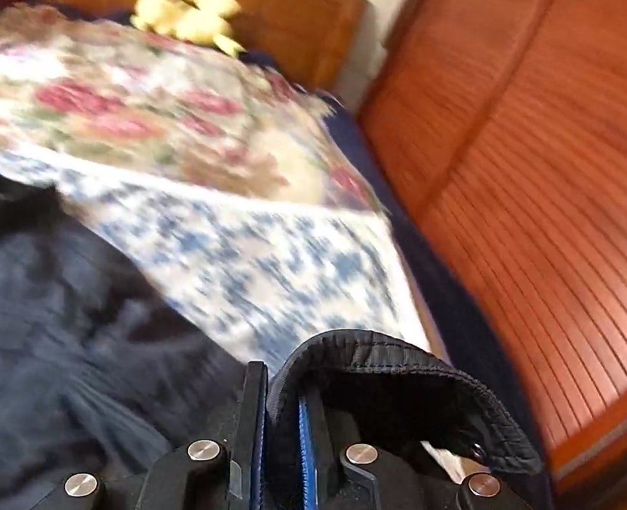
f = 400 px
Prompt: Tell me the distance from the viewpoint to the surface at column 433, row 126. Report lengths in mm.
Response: 1046 millimeters

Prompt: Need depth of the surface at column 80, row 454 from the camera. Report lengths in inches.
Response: 9.9 inches

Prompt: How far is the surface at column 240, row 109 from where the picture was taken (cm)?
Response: 112.7 centimeters

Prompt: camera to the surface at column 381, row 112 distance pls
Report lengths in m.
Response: 1.400 meters

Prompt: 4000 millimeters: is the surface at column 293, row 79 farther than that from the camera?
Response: no

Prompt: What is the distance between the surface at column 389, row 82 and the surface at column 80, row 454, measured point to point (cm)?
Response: 148.1 centimeters

